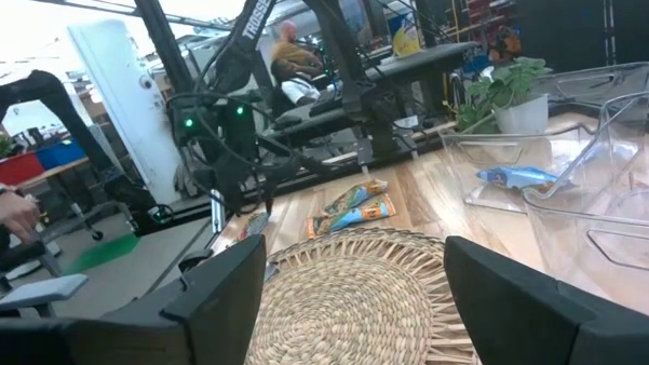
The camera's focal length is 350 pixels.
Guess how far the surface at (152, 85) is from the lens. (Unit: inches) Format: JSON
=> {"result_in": 163.8}
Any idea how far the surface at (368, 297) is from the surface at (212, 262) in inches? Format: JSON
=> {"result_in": 12.3}
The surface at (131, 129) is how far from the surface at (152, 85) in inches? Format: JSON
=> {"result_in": 26.2}
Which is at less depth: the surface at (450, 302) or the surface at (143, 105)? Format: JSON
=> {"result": "surface at (450, 302)"}
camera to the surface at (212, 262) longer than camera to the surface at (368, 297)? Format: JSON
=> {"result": false}
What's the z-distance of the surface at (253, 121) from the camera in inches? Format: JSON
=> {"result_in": 23.2}
